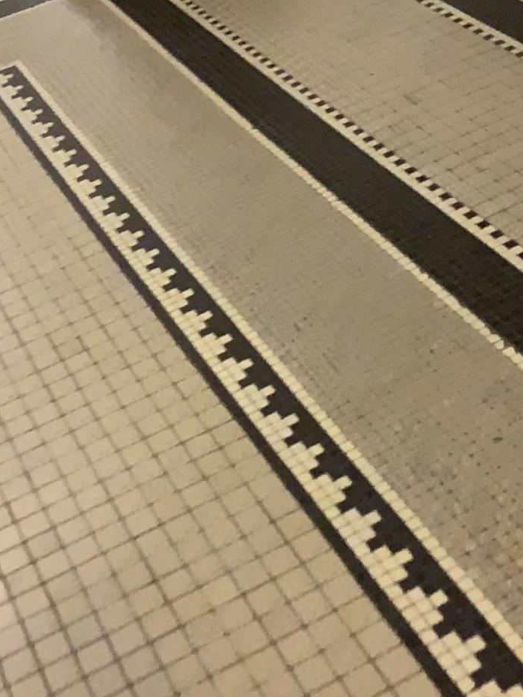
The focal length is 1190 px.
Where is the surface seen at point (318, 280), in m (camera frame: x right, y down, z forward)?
(0.10, -0.12, 2.04)

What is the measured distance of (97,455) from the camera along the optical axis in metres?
1.81

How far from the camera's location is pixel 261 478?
5.59ft

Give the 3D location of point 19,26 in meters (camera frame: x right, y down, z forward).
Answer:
(-0.65, -0.86, 3.18)

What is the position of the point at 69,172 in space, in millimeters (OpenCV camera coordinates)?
(-400, -366, 2483)

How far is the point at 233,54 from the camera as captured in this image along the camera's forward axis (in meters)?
2.78

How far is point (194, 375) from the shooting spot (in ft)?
6.24

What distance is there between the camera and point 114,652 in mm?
1509

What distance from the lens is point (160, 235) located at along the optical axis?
2227mm

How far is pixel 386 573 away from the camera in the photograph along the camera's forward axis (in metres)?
1.53

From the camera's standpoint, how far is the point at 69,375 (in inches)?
77.2

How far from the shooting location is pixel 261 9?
2.95 m
